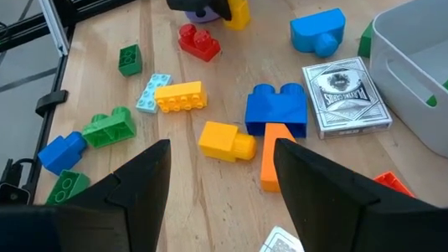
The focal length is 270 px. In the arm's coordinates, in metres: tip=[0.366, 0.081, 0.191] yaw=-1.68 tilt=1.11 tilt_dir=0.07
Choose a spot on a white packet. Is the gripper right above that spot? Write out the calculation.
White packet: pixel (342, 95)
Spot straight below the gripper: (276, 246)
Offset right in the picture ≈ 0.098 m
Offset up in the picture ≈ 0.140 m
Picture right, in the arm's axes = (cos(yaw), sin(yaw)) = (cos(-1.68), sin(-1.68)) = (-0.109, -0.994)
Picture up, in the arm's axes = (-sin(yaw), cos(yaw)) = (0.994, -0.109)
Move = offset right · picture right + offset up · picture up = 0.098 · (-0.109, -0.994) + 0.140 · (0.994, -0.109) = (0.128, -0.113) m
Target = tip + move = (0.366, 0.081) + (0.128, -0.113) = (0.494, -0.032) m
Distance to move = √(0.128² + (-0.113)²) = 0.171 m
Lined up (within 0.02 m)? 0.171 ≥ 0.02, so no
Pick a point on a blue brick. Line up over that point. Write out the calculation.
Blue brick: pixel (276, 107)
Spot straight below the gripper: (276, 246)
Offset right in the picture ≈ 0.029 m
Offset up in the picture ≈ 0.131 m
Picture right, in the arm's axes = (cos(yaw), sin(yaw)) = (cos(-1.68), sin(-1.68)) = (-0.109, -0.994)
Picture up, in the arm's axes = (-sin(yaw), cos(yaw)) = (0.994, -0.109)
Move = offset right · picture right + offset up · picture up = 0.029 · (-0.109, -0.994) + 0.131 · (0.994, -0.109) = (0.127, -0.043) m
Target = tip + move = (0.366, 0.081) + (0.127, -0.043) = (0.493, 0.038) m
Distance to move = √(0.127² + (-0.043)²) = 0.134 m
Lined up before moving (within 0.02 m)? 0.134 ≥ 0.02, so no
